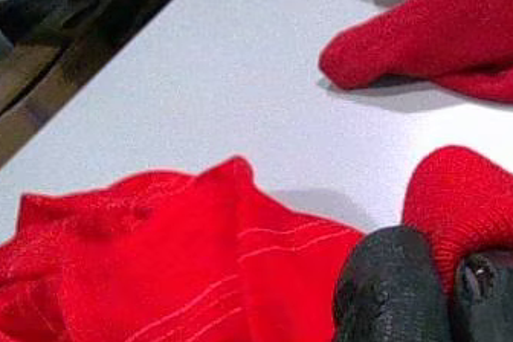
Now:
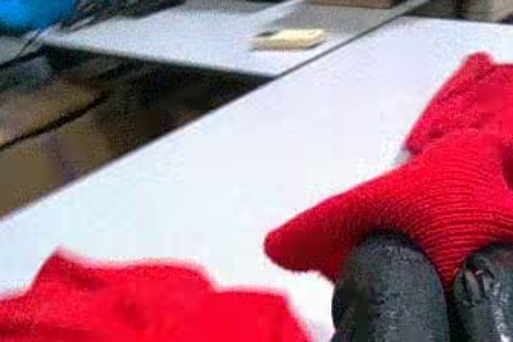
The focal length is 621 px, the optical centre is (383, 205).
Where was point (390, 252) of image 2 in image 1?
on the gripper
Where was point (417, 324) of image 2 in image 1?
on the gripper
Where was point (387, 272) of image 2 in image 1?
on the gripper
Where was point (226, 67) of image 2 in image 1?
out of view
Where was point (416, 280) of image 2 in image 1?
on the gripper
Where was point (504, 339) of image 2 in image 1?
on the gripper
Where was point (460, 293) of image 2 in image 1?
on the gripper
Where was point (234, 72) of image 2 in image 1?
out of view
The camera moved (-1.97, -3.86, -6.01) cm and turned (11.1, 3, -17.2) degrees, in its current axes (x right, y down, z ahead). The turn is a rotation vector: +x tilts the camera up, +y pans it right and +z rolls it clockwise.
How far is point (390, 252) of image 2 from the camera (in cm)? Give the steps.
Match in image 1: it moves with the camera, so can't triangulate
Depth ≈ 7.9 cm
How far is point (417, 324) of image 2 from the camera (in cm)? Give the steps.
Match in image 1: it moves with the camera, so can't triangulate
Depth ≈ 6.7 cm
